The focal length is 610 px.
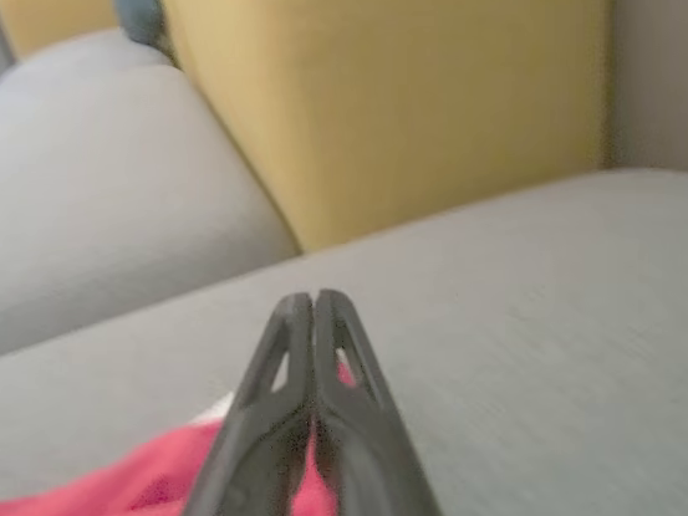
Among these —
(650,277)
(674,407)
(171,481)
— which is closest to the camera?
(171,481)

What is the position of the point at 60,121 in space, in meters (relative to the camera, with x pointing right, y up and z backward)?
(-0.488, 0.236, -1.027)

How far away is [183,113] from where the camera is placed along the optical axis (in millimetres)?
988

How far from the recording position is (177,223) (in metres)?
0.61

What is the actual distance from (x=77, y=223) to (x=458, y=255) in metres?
0.41

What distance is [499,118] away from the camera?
21.68 inches

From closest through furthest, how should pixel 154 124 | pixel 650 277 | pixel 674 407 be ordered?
1. pixel 674 407
2. pixel 650 277
3. pixel 154 124

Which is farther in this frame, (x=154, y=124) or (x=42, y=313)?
(x=154, y=124)

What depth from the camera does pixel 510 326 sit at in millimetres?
314

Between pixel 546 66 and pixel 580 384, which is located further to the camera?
pixel 546 66

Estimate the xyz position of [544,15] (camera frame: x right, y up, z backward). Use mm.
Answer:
(168, 204, -526)

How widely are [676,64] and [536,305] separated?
0.33 meters

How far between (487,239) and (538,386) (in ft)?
0.50

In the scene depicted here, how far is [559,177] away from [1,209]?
597mm

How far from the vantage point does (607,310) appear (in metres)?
0.31

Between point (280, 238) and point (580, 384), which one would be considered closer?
point (580, 384)

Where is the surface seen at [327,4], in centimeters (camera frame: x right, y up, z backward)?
(-1.3, 19.6, -47.4)

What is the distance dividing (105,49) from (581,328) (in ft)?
6.38

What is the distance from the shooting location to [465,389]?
279 millimetres

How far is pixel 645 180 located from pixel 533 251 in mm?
150

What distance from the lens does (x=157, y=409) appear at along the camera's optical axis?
301 millimetres

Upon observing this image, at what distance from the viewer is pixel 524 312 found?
32.2 cm

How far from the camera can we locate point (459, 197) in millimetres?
570
